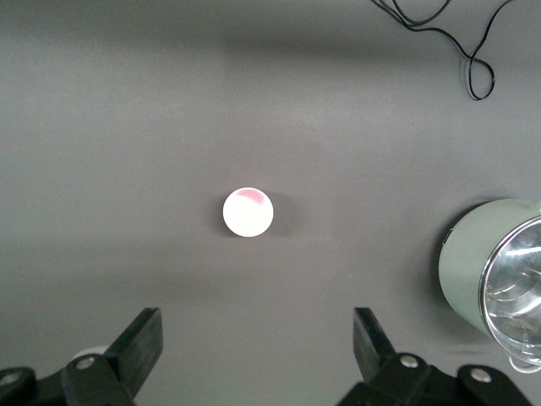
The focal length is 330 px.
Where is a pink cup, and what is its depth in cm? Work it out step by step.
Location: (247, 212)
Endpoints: (222, 212), (273, 212)
Span in pixels = 273 − 222 = 51 px
True span ≈ 7.9 cm
Depth = focal length × true span ÷ span in pixels = 330 × 7.9 ÷ 51 = 51.1 cm
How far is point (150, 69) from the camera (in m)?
0.533
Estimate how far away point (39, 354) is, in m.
0.592
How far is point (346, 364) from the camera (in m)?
0.640
